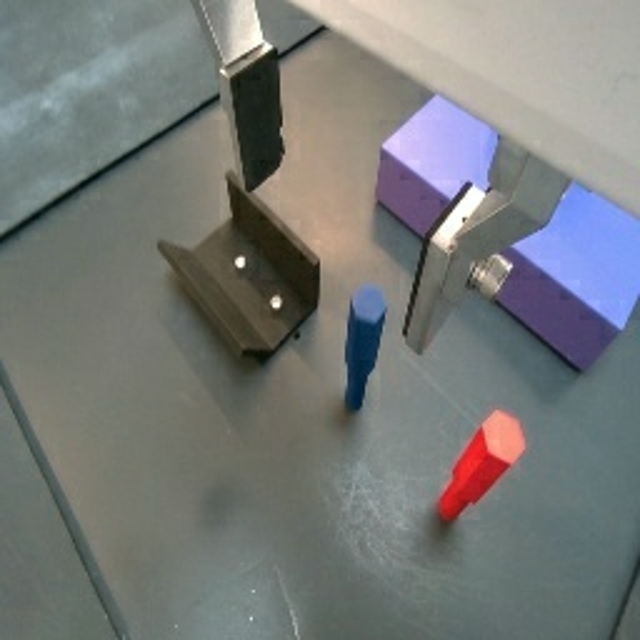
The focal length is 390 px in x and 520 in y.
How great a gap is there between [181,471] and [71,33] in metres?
0.38

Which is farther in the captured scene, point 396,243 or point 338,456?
point 396,243

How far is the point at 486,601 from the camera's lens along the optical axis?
25.9cm

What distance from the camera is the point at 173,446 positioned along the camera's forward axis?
0.999 ft

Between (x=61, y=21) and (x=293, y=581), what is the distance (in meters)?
0.47

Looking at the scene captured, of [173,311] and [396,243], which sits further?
[396,243]

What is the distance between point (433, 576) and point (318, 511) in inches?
3.35

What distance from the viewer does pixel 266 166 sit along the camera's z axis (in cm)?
17.3

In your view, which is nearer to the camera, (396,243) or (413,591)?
(413,591)

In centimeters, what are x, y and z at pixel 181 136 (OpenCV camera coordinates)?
(-16.0, -16.7, 47.1)

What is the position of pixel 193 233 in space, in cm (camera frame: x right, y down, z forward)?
(-12.3, -6.7, 40.3)

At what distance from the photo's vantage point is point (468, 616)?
0.837ft

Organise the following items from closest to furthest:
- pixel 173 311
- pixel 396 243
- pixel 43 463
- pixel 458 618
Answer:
pixel 458 618 < pixel 43 463 < pixel 173 311 < pixel 396 243

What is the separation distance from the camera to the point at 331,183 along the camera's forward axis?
1.425 feet

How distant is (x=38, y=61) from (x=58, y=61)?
0.02 meters

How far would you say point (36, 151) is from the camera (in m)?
0.41

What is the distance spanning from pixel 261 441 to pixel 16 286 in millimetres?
271

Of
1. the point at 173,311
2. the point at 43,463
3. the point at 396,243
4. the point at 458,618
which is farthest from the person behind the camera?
the point at 396,243

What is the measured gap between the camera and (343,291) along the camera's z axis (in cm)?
37.1

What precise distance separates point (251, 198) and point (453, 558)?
27.2 centimetres

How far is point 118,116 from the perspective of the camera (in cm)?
44.5

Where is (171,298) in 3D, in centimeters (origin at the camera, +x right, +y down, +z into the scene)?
(-13.3, -1.5, 36.6)

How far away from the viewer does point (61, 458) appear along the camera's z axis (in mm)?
300
